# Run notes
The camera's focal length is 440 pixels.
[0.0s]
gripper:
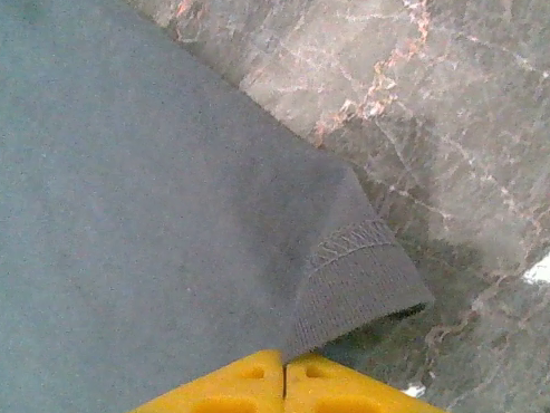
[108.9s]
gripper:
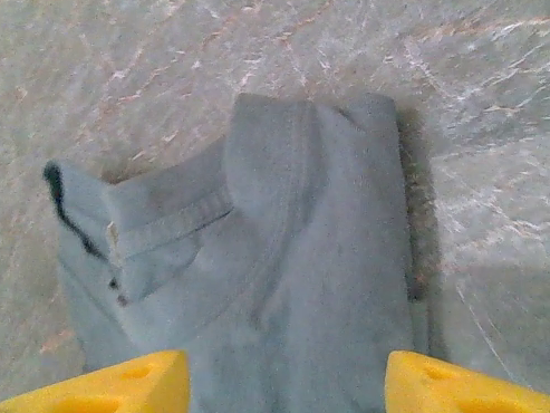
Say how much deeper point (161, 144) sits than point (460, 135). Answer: It's 10.3cm deeper.
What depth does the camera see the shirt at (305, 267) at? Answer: Roughly 16.2cm.
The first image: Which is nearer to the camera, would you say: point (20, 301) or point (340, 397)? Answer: point (340, 397)
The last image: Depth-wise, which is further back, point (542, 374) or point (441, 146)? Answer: I'd go with point (441, 146).
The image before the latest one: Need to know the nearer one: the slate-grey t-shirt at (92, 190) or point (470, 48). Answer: Point (470, 48) is nearer the lens.
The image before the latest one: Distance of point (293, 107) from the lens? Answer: It's roughly 10.8cm from the lens.
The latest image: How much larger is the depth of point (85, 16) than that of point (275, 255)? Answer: Point (85, 16) is 13.7cm farther back.
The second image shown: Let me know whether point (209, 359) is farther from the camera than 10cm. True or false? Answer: True.
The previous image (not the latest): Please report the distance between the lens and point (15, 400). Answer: 13.3cm, roughly.
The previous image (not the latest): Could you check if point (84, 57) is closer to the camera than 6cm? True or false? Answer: False.
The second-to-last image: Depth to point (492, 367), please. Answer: About 10.4cm from the camera.
